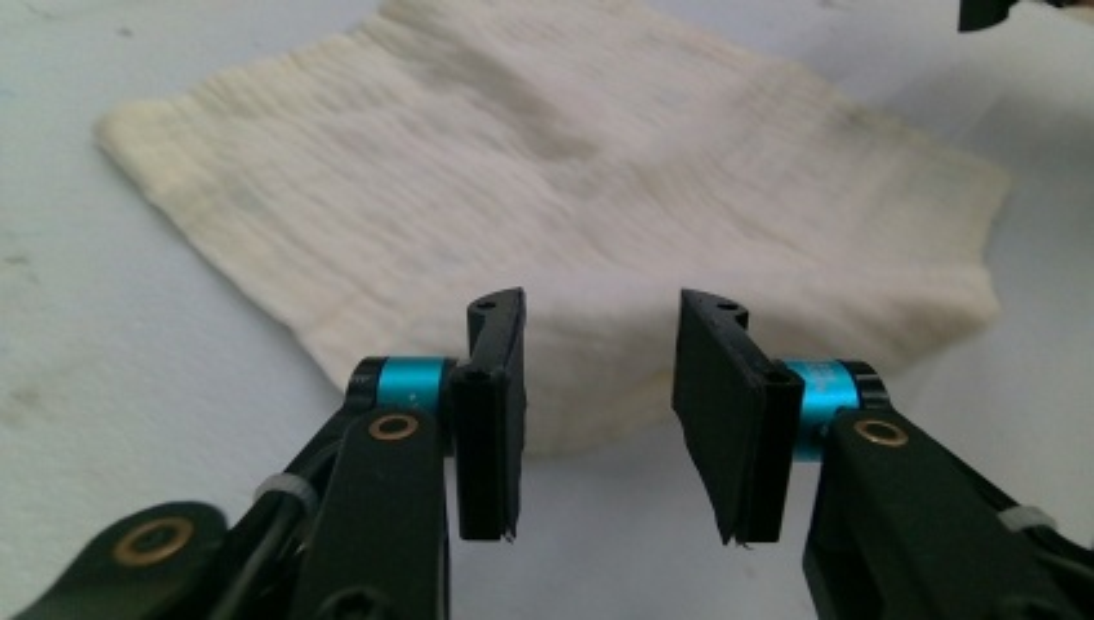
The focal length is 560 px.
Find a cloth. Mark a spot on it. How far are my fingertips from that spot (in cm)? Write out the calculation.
Where the fingertips would meet: pixel (595, 347), depth ≈ 11.4 cm
Cloth: pixel (548, 148), depth ≈ 24.1 cm
Ahead = object depth - fingertip depth = 24.1 - 11.4 = 12.7 cm
Right of the fingertips ≈ -0.9 cm
Down from the fingertips ≈ -7.7 cm
Straight-line distance = √(ahead² + right² + down²) = √(12.7² + (-0.9)² + (-7.7)²) = 14.9 cm
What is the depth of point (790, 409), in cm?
7.4
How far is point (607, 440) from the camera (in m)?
0.16
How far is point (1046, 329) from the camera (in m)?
0.21
